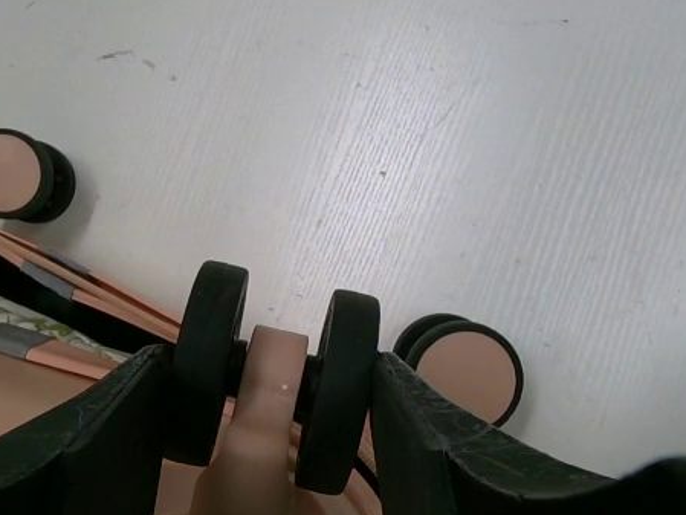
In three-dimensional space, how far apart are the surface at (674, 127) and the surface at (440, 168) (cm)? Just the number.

11.6

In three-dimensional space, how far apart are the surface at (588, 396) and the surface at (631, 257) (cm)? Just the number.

7.4

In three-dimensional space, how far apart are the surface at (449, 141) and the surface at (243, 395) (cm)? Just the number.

24.0

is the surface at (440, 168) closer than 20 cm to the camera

No.

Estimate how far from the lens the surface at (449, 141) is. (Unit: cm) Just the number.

34.1

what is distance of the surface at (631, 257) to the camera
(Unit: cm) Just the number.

31.4

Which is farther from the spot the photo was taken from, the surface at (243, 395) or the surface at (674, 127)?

surface at (674, 127)

